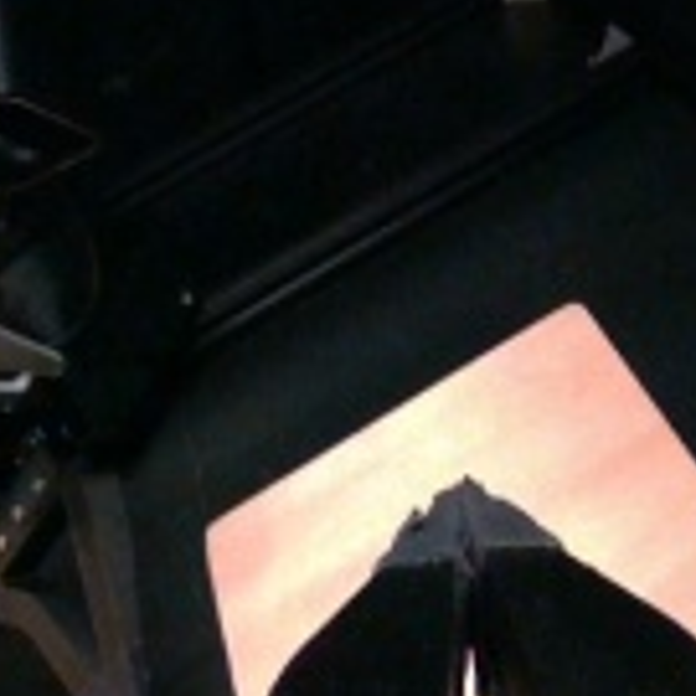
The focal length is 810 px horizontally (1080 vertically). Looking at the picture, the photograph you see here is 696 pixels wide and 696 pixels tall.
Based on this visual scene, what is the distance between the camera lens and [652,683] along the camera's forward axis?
0.261 feet

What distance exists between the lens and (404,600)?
0.10 m

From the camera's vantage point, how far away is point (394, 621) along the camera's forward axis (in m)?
0.10

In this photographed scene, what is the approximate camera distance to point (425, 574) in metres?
0.11
